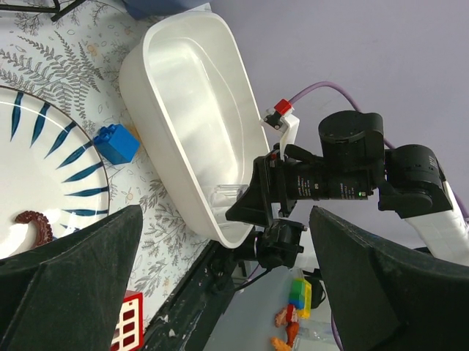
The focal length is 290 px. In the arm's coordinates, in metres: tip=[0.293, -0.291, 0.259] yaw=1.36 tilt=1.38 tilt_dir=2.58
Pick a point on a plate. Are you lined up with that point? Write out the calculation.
Plate: at (53, 175)
Going straight down, the gripper lands at: (7, 232)
Gap right in the picture ~ 0.028 m
Gap up in the picture ~ 0.061 m
Picture right, in the arm's axes = (cos(yaw), sin(yaw)) = (cos(1.36), sin(1.36)) = (0.209, 0.978)
Picture up, in the arm's axes = (-sin(yaw), cos(yaw)) = (-0.978, 0.209)
Move = gap right * picture right + gap up * picture up = 0.028 * (0.209, 0.978) + 0.061 * (-0.978, 0.209) = (-0.054, 0.040) m
New position = tip + move = (0.293, -0.291) + (-0.054, 0.040) = (0.239, -0.251) m
Length of the move = sqrt((-0.054)**2 + 0.040**2) = 0.067 m
Lined up (within 0.02 m)? 0.067 >= 0.02, so no
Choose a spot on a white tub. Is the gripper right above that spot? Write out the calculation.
White tub: at (186, 91)
Going straight down, the gripper lands at: (7, 232)
Gap right in the picture ~ 0.228 m
Gap up in the picture ~ 0.275 m
Picture right, in the arm's axes = (cos(yaw), sin(yaw)) = (cos(1.36), sin(1.36)) = (0.209, 0.978)
Picture up, in the arm's axes = (-sin(yaw), cos(yaw)) = (-0.978, 0.209)
Move = gap right * picture right + gap up * picture up = 0.228 * (0.209, 0.978) + 0.275 * (-0.978, 0.209) = (-0.221, 0.280) m
New position = tip + move = (0.293, -0.291) + (-0.221, 0.280) = (0.072, -0.011) m
Length of the move = sqrt((-0.221)**2 + 0.280**2) = 0.357 m
Lined up (within 0.02 m)? 0.357 >= 0.02, so no
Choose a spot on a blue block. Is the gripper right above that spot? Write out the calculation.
Blue block: at (114, 142)
Going straight down, the gripper lands at: (7, 232)
Gap right in the picture ~ 0.077 m
Gap up in the picture ~ 0.112 m
Picture right, in the arm's axes = (cos(yaw), sin(yaw)) = (cos(1.36), sin(1.36)) = (0.209, 0.978)
Picture up, in the arm's axes = (-sin(yaw), cos(yaw)) = (-0.978, 0.209)
Move = gap right * picture right + gap up * picture up = 0.077 * (0.209, 0.978) + 0.112 * (-0.978, 0.209) = (-0.093, 0.099) m
New position = tip + move = (0.293, -0.291) + (-0.093, 0.099) = (0.200, -0.192) m
Length of the move = sqrt((-0.093)**2 + 0.099**2) = 0.136 m
Lined up (within 0.02 m)? 0.136 >= 0.02, so no
